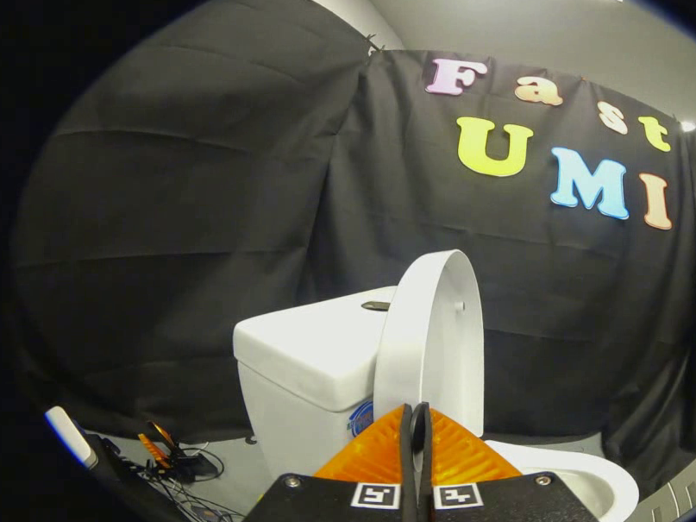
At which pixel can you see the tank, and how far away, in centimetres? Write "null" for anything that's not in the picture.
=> [309, 358], 18 cm
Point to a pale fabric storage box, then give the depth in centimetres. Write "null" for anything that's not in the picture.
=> null
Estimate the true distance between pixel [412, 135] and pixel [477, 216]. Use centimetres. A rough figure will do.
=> 49 cm
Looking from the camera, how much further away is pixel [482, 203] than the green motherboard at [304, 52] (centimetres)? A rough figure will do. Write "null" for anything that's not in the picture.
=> null
